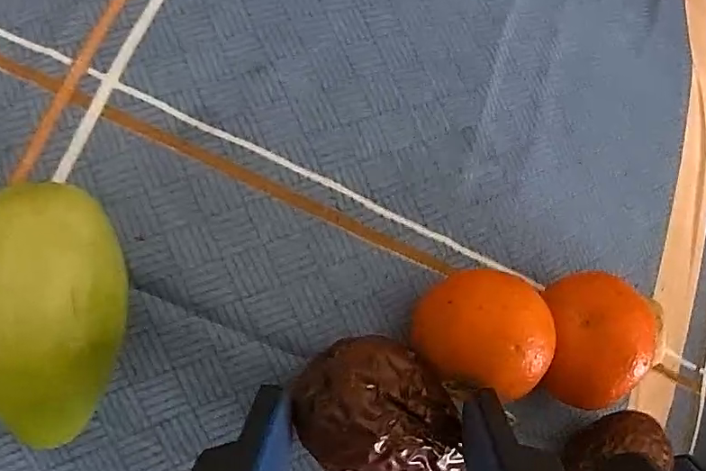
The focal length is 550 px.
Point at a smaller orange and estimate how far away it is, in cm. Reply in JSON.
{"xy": [484, 326], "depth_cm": 12.1}
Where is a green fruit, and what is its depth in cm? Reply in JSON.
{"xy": [38, 289], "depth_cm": 8.5}
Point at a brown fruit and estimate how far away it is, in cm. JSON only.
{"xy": [629, 431], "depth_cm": 14.2}
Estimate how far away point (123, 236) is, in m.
0.119
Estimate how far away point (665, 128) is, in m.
0.191
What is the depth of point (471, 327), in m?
0.122
